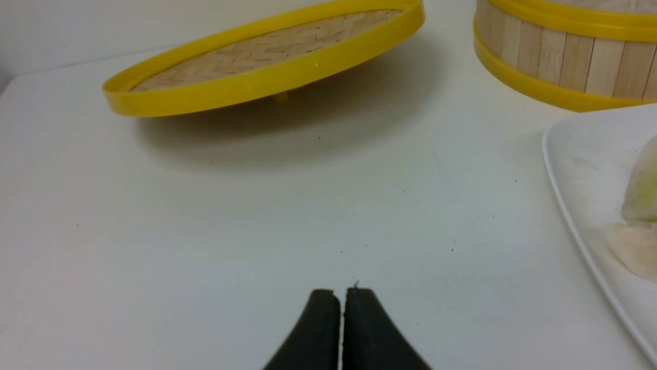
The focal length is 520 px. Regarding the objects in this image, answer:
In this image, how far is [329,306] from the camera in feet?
0.342

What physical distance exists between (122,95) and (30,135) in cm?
19.0

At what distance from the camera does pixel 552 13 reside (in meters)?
0.344

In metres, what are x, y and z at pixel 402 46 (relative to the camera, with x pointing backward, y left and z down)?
(-0.487, -0.068, -0.128)

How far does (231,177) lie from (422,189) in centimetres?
13.5

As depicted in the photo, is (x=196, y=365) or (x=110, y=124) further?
(x=110, y=124)

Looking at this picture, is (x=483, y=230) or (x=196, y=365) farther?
(x=483, y=230)

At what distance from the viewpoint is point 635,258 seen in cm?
25.4

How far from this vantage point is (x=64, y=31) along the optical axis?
0.524 m

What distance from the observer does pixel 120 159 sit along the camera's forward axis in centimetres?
41.0

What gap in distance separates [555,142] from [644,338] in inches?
5.27

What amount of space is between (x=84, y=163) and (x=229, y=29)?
0.700 ft

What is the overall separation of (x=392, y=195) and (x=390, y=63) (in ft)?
0.571

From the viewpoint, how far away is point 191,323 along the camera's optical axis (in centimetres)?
28.0

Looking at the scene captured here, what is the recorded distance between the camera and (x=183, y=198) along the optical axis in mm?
362

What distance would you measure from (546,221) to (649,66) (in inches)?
4.92

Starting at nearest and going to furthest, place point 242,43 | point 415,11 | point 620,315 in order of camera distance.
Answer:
point 620,315 < point 415,11 < point 242,43

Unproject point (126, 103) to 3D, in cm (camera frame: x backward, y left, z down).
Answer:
(-32.4, 12.5, -5.0)

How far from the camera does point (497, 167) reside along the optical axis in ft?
1.114

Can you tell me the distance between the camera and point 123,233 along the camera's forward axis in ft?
1.125

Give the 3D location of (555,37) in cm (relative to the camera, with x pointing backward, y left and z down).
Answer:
(-35.0, -15.1, -9.8)

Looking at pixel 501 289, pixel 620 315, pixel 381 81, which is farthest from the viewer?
pixel 381 81

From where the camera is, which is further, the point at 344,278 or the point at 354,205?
the point at 354,205
